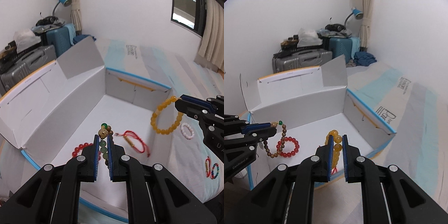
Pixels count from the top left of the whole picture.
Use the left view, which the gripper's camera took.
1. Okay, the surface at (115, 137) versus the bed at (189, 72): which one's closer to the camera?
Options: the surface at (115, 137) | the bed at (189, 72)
the surface at (115, 137)
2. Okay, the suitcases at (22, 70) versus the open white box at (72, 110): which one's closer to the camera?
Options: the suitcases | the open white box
the open white box
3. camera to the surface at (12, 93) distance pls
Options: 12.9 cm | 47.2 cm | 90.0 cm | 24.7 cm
24.7 cm
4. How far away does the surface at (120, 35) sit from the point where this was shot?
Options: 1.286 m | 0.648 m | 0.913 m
0.913 m
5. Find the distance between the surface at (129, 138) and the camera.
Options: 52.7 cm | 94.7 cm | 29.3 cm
29.3 cm
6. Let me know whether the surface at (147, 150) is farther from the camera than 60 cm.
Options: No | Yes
No
